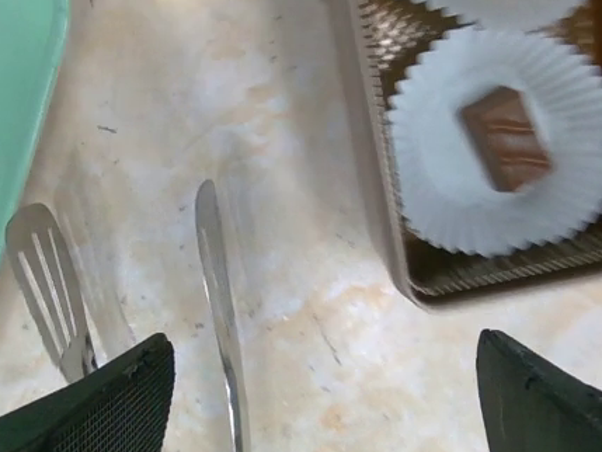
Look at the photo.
| estimated depth of the point at (77, 87) | 22.7 cm |
| distance from the point at (204, 83) to the point at (460, 235) | 10.9 cm |
| range to the point at (399, 136) | 22.9 cm |
| the point at (204, 83) camera distance | 22.8 cm |
| the point at (243, 249) ↔ the point at (350, 368) distance | 6.9 cm |
| distance from the point at (399, 136) to the point at (256, 152) | 5.4 cm |
